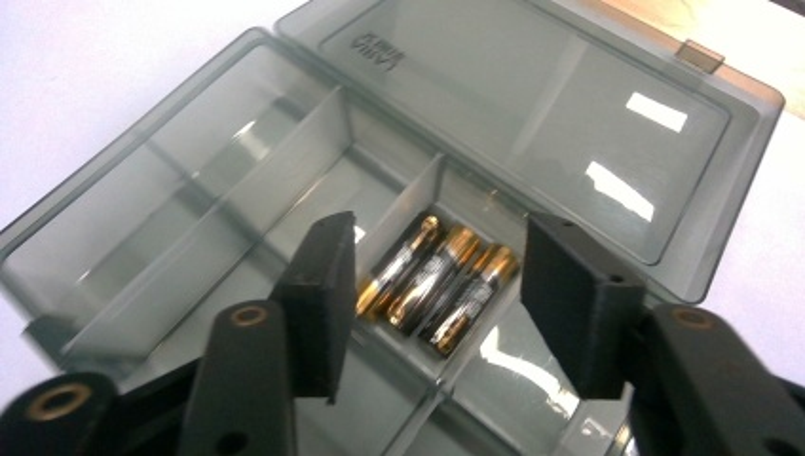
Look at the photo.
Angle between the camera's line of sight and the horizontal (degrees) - 71 deg
